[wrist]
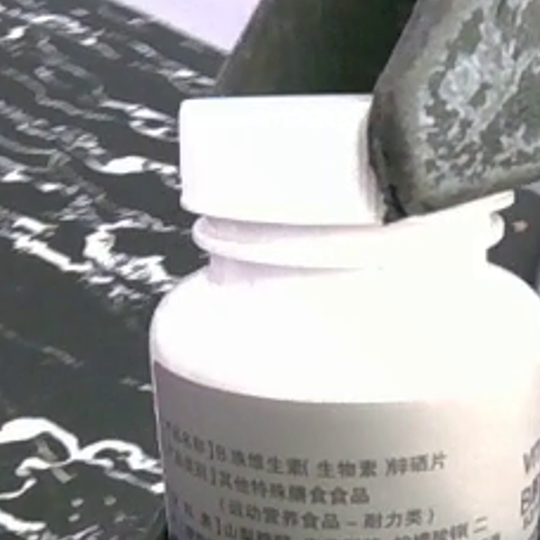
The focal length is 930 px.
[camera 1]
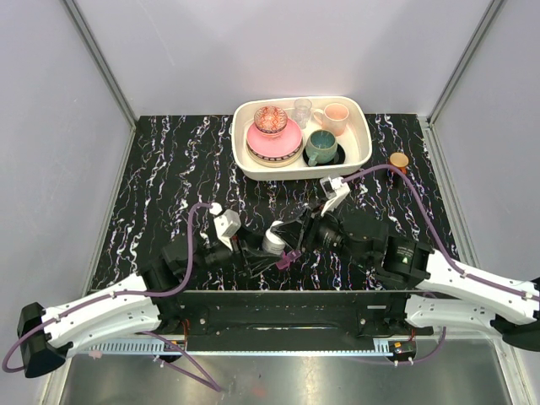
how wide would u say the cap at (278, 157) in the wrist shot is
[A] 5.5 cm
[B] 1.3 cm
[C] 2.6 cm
B
